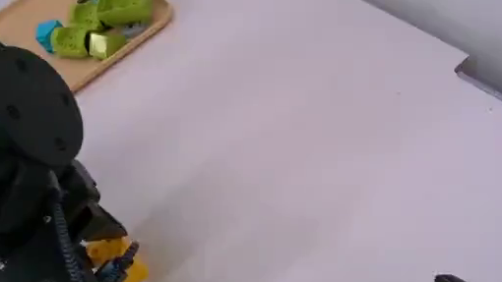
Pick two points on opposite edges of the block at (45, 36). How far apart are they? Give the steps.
Physical size ≈ 3.9 cm
Edge pixels: (42, 46), (51, 20)
Size in pixels = √((51 - 42)² + (46 - 20)²) = 28 px
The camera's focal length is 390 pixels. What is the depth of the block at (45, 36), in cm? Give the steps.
Distance from the camera = focal length × physical size / size in pixels = 390 × 3.9 / 28 = 54.3 cm
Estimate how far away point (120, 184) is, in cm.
41.5
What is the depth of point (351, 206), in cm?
34.9
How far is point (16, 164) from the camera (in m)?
0.17
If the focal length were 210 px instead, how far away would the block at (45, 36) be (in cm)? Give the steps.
Distance from the camera = focal length × physical size / size in pixels = 210 × 3.9 / 28 = 29.2 cm
